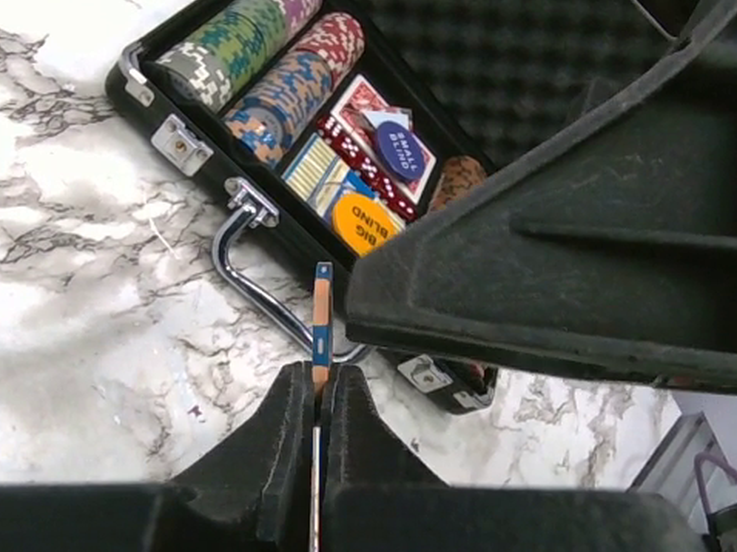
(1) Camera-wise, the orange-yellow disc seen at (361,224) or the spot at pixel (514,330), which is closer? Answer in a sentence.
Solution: It looks like the spot at pixel (514,330) is nearer.
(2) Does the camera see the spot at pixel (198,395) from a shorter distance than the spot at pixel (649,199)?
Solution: No.
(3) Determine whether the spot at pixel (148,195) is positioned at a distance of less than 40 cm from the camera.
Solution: Yes.
